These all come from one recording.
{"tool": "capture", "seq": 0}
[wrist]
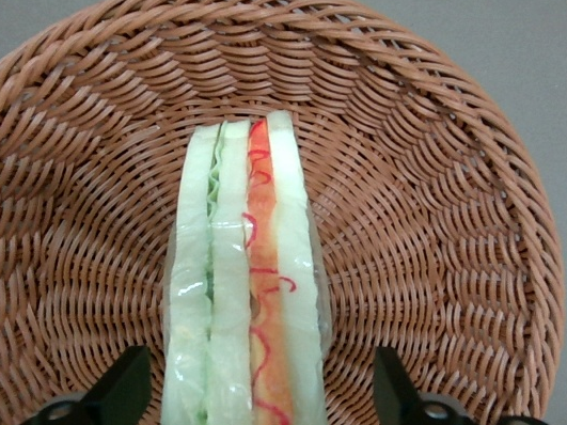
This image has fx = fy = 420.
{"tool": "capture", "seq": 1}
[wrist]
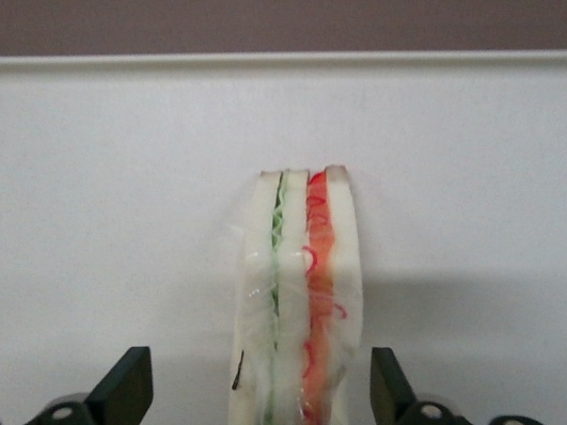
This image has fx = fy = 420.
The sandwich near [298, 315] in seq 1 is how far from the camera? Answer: Its depth is about 16.1 centimetres.
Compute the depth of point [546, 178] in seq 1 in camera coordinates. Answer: About 21.9 centimetres from the camera.
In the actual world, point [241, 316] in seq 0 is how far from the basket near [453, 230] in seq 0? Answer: About 13.1 centimetres, straight-line.
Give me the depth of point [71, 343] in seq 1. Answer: Estimated at 23.0 centimetres.
